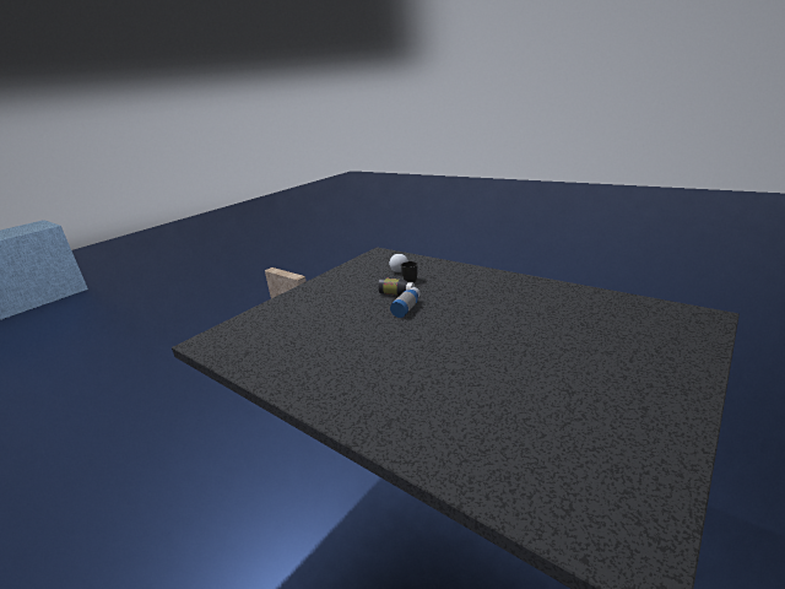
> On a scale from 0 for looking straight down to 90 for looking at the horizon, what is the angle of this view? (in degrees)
65
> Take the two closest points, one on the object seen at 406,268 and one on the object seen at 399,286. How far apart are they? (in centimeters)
4.8
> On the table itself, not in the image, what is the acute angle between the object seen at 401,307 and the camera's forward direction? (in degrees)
29
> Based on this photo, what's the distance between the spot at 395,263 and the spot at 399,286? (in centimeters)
15.7
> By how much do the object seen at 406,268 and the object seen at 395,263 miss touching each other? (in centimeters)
2.7
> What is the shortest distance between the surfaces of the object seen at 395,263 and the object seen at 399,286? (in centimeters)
9.9
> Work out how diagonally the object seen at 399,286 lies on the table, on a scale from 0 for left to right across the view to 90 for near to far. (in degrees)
22
